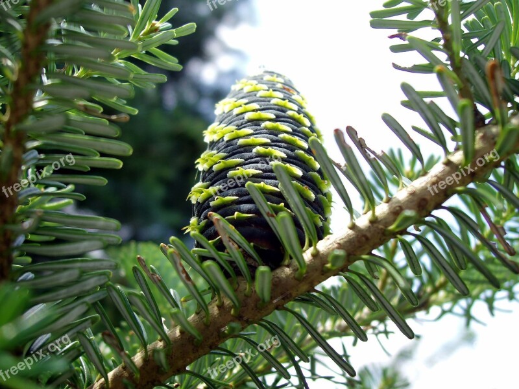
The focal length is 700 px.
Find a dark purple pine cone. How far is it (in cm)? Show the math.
Pixel: (250, 157)
Edges: (265, 264), (269, 71)
Size in the image = √((269 - 265)² + (264 - 71)²) = 193 px
True size ≈ 5.3 cm
Depth = focal length · true size / size in the image = 700 · 5.3 / 193 = 19.2 cm
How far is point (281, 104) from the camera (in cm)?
20.5
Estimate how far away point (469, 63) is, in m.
0.169
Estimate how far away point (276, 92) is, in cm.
21.3
